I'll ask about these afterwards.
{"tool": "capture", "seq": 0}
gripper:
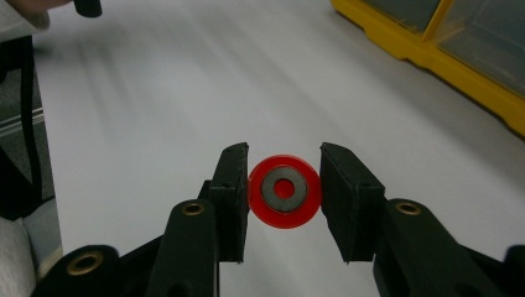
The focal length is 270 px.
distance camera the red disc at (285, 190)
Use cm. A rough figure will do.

about 9 centimeters

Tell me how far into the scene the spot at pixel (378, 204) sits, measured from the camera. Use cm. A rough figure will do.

about 7 centimeters

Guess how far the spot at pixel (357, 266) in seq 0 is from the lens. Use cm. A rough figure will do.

about 17 centimeters

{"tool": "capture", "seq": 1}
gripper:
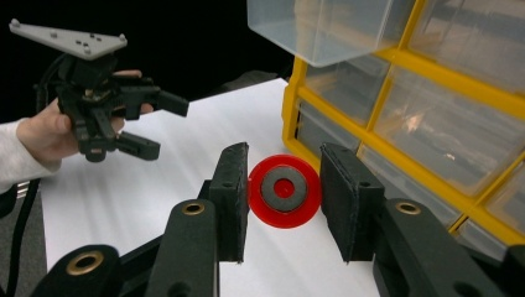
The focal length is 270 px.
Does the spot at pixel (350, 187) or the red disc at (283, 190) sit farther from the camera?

the red disc at (283, 190)

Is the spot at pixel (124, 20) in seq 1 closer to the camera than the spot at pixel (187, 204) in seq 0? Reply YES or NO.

NO

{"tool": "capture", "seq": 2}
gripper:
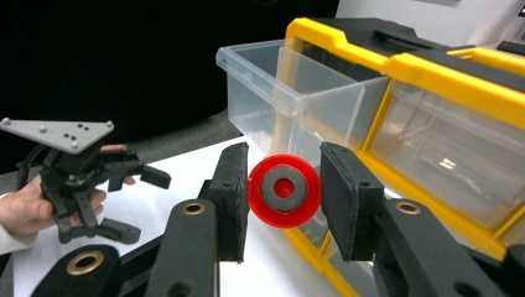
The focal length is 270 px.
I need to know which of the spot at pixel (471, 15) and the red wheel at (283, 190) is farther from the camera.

the spot at pixel (471, 15)

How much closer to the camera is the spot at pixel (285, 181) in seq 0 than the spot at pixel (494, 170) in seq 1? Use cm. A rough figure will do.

12 centimeters

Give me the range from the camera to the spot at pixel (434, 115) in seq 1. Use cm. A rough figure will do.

about 24 centimeters

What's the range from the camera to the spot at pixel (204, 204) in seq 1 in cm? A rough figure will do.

about 7 centimeters

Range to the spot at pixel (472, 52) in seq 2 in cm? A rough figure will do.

about 27 centimeters

